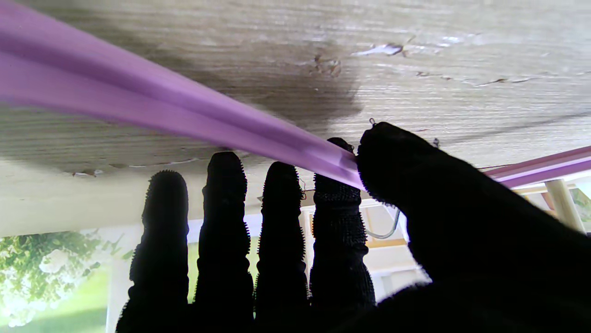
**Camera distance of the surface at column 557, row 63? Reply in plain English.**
The surface at column 557, row 63 sits about 0.088 meters away.

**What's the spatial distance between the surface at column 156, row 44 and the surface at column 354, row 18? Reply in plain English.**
That's roughly 0.048 meters.

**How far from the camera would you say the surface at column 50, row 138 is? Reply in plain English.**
Its depth is about 0.100 meters.

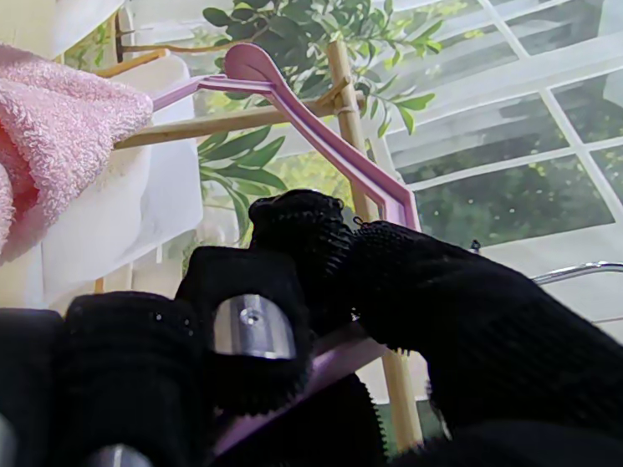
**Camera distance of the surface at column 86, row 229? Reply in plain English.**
The surface at column 86, row 229 sits about 0.540 meters away.

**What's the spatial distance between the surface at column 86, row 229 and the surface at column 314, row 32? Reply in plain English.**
That's roughly 0.407 meters.

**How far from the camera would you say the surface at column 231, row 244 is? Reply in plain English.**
Its depth is about 0.529 meters.

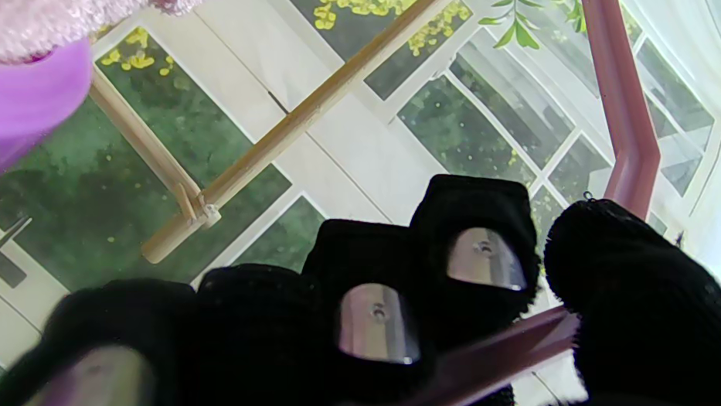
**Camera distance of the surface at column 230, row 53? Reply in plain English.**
The surface at column 230, row 53 sits about 0.431 meters away.

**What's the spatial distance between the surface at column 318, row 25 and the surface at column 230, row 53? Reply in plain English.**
That's roughly 0.104 meters.

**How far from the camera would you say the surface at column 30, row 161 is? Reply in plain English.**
Its depth is about 0.354 meters.

